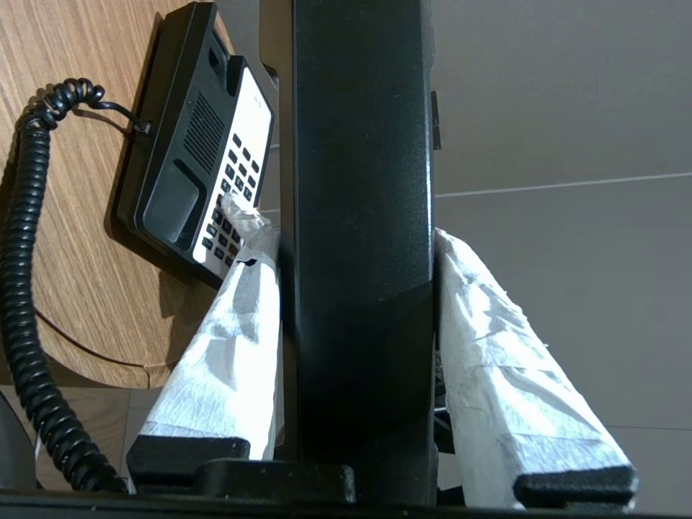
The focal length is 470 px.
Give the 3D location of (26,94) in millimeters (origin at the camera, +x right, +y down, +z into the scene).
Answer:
(-188, -97, 263)

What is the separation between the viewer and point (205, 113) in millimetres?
379

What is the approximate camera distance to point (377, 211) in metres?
0.097

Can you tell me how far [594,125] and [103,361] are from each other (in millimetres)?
902

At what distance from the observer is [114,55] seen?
34.1 centimetres

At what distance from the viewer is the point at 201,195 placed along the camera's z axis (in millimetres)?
386

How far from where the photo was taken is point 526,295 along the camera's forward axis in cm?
99.5

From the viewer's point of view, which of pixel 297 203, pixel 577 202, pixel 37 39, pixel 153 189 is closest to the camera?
pixel 297 203

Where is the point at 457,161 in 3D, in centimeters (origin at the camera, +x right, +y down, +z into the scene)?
(23.1, -20.4, 100.6)

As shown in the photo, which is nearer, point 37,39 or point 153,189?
point 37,39

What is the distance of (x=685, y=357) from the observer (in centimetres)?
89.4

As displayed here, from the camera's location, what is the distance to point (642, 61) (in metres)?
0.745

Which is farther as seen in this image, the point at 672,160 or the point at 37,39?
the point at 672,160

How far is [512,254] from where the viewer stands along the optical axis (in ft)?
3.377

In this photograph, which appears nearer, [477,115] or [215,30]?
[215,30]

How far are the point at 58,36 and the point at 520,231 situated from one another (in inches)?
37.08

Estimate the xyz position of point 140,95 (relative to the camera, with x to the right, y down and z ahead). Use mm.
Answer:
(-166, -133, 369)

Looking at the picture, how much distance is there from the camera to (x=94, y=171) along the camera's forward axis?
1.037 feet

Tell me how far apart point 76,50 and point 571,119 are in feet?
2.704

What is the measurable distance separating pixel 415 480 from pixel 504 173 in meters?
1.023

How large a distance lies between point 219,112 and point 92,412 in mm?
930

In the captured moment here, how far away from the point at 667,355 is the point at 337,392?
3.315 ft

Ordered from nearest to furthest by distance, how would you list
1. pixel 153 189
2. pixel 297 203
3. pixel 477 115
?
pixel 297 203 → pixel 153 189 → pixel 477 115
